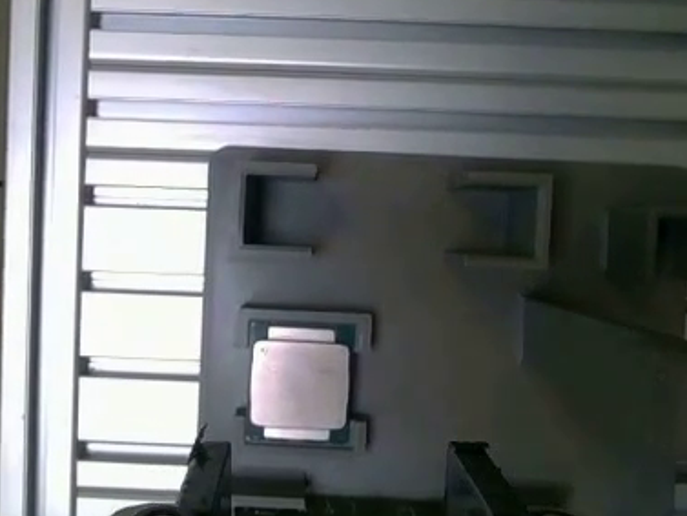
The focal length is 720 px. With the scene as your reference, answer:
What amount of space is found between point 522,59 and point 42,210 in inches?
9.06

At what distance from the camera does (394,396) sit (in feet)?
1.08

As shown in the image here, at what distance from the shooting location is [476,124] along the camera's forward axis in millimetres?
332

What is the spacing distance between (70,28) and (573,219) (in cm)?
24.3

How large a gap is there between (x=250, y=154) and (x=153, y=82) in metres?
0.06

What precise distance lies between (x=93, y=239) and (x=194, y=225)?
0.05 m

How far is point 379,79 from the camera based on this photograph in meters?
0.33

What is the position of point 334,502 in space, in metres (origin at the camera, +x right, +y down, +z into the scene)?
(-0.005, 0.109, 0.322)

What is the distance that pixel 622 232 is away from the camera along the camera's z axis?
31.5cm

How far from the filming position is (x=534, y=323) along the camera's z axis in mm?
316

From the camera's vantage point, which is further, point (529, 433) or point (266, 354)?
point (529, 433)

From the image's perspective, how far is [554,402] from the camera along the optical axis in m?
0.33

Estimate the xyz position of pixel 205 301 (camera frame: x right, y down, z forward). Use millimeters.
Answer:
(-62, 20, 320)

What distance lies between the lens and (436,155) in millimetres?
325

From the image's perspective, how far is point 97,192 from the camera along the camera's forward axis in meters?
0.32

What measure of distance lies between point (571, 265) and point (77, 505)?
252 millimetres

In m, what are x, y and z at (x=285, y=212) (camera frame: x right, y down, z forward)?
(-0.026, -0.020, 0.320)

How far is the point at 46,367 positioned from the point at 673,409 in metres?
0.26

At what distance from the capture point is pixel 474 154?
0.33 meters
